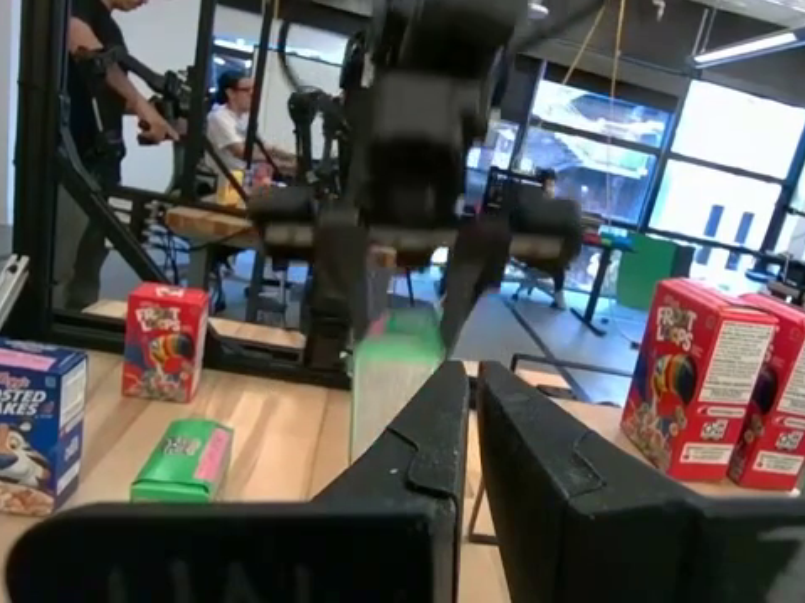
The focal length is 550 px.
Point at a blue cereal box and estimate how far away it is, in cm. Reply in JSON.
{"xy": [17, 382], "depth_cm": 38.3}
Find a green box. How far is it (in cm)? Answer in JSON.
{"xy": [185, 469], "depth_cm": 31.0}
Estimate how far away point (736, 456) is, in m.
0.38
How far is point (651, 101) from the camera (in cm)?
435.6
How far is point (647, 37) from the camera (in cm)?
421.9
